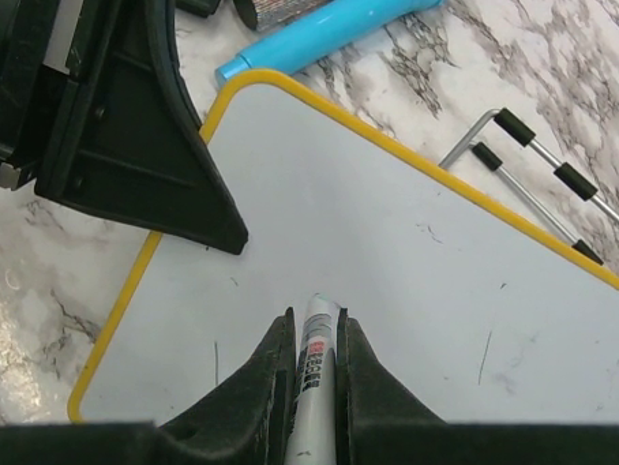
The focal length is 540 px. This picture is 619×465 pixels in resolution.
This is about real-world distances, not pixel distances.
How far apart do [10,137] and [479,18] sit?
0.425m

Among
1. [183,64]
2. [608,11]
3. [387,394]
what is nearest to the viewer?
[387,394]

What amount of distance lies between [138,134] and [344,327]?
0.418 feet

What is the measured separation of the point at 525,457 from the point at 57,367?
0.352 meters

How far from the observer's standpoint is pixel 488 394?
0.283 metres

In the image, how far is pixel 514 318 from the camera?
0.272m

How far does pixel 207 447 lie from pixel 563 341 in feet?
0.851

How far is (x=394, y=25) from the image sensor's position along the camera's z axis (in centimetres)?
46.6

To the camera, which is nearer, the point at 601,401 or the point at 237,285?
the point at 237,285

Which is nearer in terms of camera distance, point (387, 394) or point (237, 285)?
point (387, 394)

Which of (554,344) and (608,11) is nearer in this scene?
(554,344)

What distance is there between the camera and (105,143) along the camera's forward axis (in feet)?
0.714

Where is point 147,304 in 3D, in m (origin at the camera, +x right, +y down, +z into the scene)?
(-0.077, 0.035, 0.260)

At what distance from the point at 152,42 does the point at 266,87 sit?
0.160 ft

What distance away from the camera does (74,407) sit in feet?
0.881

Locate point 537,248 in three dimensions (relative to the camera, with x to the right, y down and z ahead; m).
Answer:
(0.115, 0.008, 0.263)

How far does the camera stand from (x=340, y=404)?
11.0 cm

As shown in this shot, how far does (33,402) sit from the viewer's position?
325 millimetres

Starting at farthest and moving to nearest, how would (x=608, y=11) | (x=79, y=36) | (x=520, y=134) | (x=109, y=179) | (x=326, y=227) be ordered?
(x=608, y=11) → (x=520, y=134) → (x=326, y=227) → (x=109, y=179) → (x=79, y=36)

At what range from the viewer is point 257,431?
7.7 cm

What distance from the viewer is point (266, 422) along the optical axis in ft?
0.272

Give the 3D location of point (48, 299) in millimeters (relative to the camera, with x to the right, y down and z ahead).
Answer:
(-165, 43, 345)

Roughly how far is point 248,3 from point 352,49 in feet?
0.297
